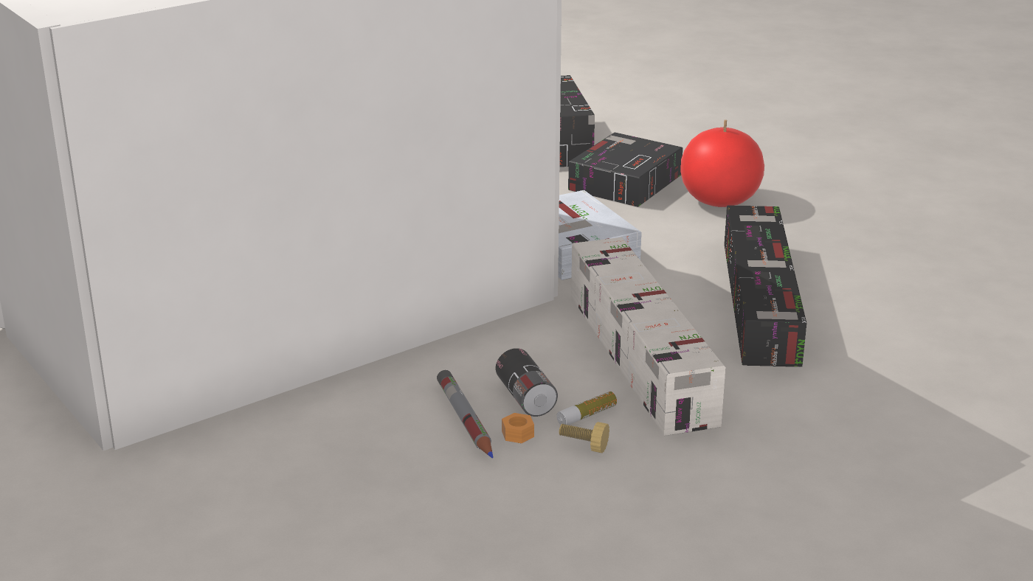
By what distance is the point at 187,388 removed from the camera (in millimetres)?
969

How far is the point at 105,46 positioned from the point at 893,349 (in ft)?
1.916

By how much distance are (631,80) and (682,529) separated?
798mm

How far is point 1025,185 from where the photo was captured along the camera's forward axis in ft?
4.371

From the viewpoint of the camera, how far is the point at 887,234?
1.240 meters

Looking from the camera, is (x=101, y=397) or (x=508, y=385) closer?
(x=101, y=397)

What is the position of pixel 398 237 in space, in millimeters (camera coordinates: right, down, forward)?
(-82, -37, 1025)

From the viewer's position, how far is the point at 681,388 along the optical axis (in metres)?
0.952

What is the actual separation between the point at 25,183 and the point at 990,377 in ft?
2.171

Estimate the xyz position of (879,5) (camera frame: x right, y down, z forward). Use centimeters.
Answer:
(44.9, -35.3, 183.0)

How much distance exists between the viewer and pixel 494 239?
107.8 centimetres

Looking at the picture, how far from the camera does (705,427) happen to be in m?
0.972

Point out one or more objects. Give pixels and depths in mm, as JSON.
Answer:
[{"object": "bolt", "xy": [586, 434], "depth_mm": 948}]

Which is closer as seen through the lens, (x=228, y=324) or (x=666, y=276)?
(x=228, y=324)

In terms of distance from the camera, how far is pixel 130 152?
0.881 m

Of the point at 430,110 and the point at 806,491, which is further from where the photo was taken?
the point at 430,110

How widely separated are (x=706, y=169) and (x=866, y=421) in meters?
0.339

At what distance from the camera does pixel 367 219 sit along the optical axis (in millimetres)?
1003
